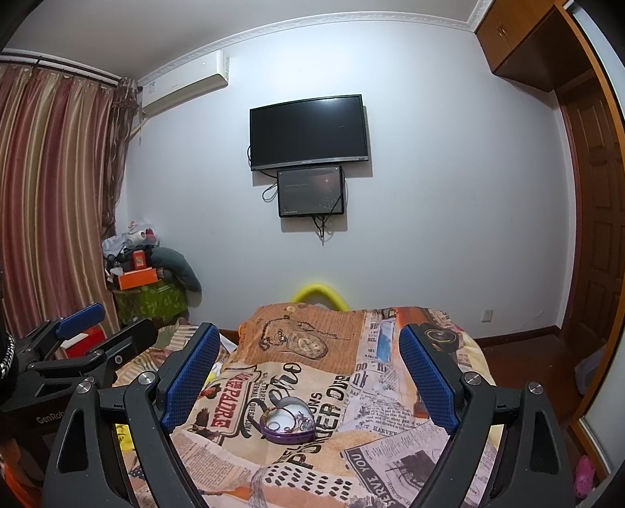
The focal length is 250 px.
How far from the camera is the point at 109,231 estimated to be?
5.327 feet

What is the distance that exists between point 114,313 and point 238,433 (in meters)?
1.714

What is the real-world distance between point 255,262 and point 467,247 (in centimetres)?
141.3

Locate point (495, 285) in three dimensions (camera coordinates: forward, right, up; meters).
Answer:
(1.378, 1.275, -0.210)

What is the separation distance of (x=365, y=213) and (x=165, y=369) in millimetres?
1480

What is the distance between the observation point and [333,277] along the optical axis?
157.8 cm

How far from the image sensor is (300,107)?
1.368 meters

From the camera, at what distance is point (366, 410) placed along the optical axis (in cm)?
41.1

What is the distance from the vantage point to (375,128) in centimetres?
137.8

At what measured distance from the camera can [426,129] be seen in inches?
51.82

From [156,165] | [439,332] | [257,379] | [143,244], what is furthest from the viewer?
[156,165]

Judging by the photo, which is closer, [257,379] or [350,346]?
[257,379]

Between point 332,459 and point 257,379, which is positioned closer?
point 332,459

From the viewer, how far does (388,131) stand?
136.7cm

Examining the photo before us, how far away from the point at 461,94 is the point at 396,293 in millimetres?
1464

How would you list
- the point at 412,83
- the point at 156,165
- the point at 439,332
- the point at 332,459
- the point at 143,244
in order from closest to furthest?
the point at 332,459 < the point at 439,332 < the point at 412,83 < the point at 143,244 < the point at 156,165

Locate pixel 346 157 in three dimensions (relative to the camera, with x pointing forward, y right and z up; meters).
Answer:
(1.376, 0.198, 0.567)

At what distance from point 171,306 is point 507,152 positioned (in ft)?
8.678

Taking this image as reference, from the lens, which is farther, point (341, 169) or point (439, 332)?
point (341, 169)

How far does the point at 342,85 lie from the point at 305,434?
69.20 inches

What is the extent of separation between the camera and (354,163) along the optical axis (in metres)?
1.439

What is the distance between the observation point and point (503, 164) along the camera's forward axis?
123.7cm

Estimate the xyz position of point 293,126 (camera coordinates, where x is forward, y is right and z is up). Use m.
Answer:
(1.396, -0.112, 0.791)
